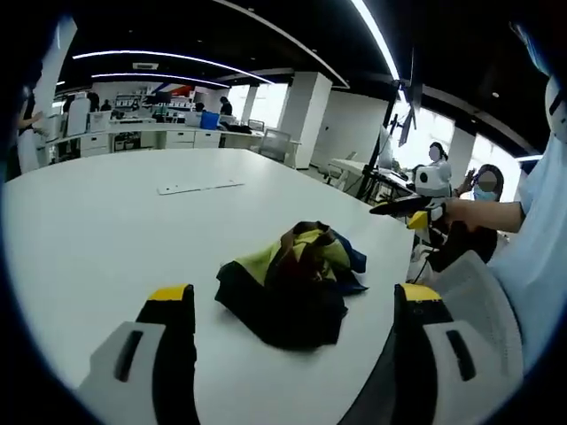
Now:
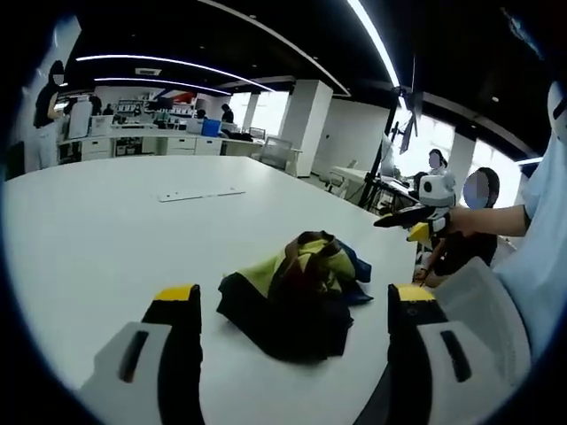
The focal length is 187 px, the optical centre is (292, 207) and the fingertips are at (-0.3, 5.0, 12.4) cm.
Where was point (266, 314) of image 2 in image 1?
[263, 302]
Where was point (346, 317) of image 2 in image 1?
[341, 306]
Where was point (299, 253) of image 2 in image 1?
[294, 243]
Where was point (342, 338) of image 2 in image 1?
[336, 327]
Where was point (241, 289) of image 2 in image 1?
[238, 278]
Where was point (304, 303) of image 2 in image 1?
[299, 291]
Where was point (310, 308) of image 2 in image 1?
[305, 297]
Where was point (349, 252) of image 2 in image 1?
[344, 242]
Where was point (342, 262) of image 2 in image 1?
[337, 252]
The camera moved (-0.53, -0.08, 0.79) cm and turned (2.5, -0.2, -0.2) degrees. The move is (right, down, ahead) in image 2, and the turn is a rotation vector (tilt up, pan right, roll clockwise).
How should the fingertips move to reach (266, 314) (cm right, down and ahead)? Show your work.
Match in image 1: (263, 302)
Lens distortion: too large to triangulate
Depth by eye ≈ 19.1 cm
Right of the camera ≈ -3.0 cm
Down from the camera ≈ 12.5 cm
From the fingertips = (right, down, depth) - fingertips = (-3.0, 12.5, 19.1) - (-0.3, 5.0, 12.4) = (-2.7, 7.5, 6.7) cm
Is that point where the fingertips would close? no
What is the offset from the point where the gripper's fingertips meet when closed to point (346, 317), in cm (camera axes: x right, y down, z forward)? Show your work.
Match in image 1: (341, 306)
Lens distortion: too large to triangulate
Depth by eye ≈ 20.7 cm
Right of the camera ≈ 7.1 cm
Down from the camera ≈ 14.4 cm
From the fingertips = (right, down, depth) - fingertips = (7.1, 14.4, 20.7) - (-0.3, 5.0, 12.4) = (7.4, 9.4, 8.3) cm
Is that point where the fingertips would close? no
